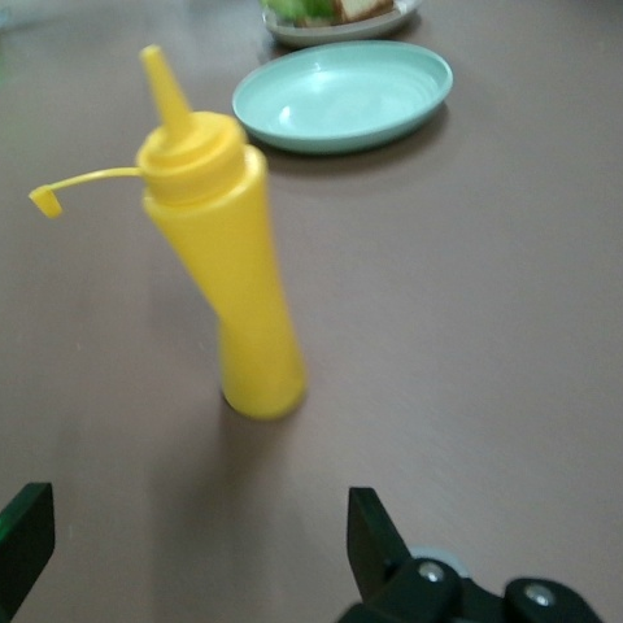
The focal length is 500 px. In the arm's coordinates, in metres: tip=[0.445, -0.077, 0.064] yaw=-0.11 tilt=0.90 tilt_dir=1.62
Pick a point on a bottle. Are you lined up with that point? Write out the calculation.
Bottle: pixel (222, 273)
Where the gripper would land if it went straight down: (243, 564)
Gap right in the image ≈ 0.012 m, ignoring height (the point only appears left of the landing spot because of the viewpoint)
Gap up in the image ≈ 0.074 m
Image right, in the arm's axes = (cos(yaw), sin(yaw)) = (cos(-0.11), sin(-0.11)) = (0.994, -0.110)
Image up, in the arm's axes = (-sin(yaw), cos(yaw)) = (0.110, 0.994)
Move = gap right · image right + gap up · image up = 0.012 · (0.994, -0.110) + 0.074 · (0.110, 0.994) = (0.020, 0.072) m
Goal = tip + move = (0.445, -0.077) + (0.020, 0.072) = (0.465, -0.005) m
Distance to move = √(0.020² + 0.072²) = 0.075 m
Lined up (within 0.02 m)? 0.075 ≥ 0.02, so no
